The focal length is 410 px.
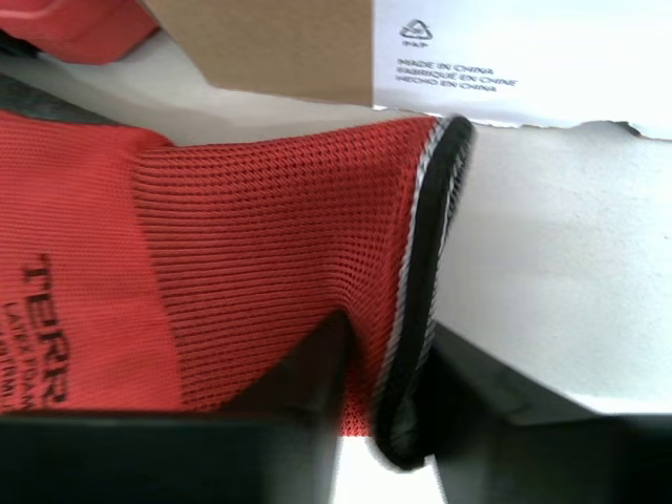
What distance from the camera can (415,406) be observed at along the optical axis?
0.090 meters

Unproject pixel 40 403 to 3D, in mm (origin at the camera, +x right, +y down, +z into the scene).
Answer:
(-91, 45, 121)

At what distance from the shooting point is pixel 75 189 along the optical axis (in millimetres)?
122

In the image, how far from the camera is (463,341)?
84 millimetres

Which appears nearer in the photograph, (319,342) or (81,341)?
(319,342)

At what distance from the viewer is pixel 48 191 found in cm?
12.4

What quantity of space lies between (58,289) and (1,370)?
29mm

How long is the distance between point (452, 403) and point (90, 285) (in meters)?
0.109

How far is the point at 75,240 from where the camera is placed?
122 millimetres

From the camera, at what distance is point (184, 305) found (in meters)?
0.115

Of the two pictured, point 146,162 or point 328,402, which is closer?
point 328,402

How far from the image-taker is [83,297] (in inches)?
4.82

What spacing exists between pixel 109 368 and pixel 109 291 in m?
0.023

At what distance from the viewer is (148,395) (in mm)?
118

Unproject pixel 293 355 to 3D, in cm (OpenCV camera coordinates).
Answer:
(-0.9, 1.9, 7.6)

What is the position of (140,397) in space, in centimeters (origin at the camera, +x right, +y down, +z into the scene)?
(-6.0, 4.2, 11.8)

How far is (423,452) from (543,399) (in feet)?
0.114

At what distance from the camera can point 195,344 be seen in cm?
11.5

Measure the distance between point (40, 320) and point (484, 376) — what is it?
0.130 m

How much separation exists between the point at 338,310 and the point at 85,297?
7.9cm
